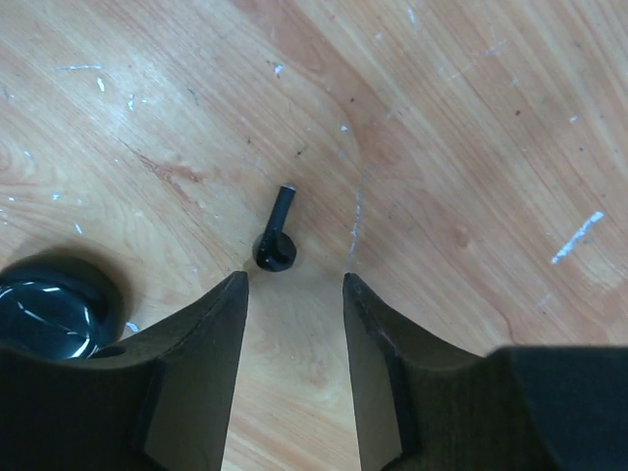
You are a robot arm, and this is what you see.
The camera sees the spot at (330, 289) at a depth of 15.8 cm.
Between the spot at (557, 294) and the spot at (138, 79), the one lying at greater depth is the spot at (557, 294).
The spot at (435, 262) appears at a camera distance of 15.4 cm.
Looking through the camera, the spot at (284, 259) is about 14.8 cm away.
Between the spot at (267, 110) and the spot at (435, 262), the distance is 8.8 cm.
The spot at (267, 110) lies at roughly 13.0 cm from the camera.
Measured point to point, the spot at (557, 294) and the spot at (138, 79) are 18.4 cm apart.
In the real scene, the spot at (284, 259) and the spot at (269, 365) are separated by 5.6 cm, point to point.
